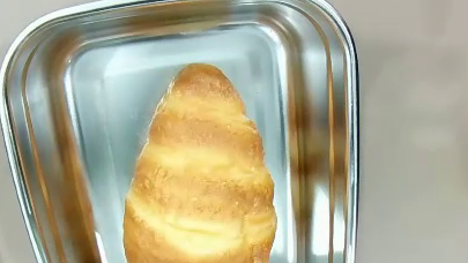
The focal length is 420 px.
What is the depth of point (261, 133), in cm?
20.0
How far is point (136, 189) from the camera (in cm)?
16.6
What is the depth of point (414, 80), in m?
0.20
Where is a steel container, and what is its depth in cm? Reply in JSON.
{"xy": [318, 119], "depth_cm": 17.2}
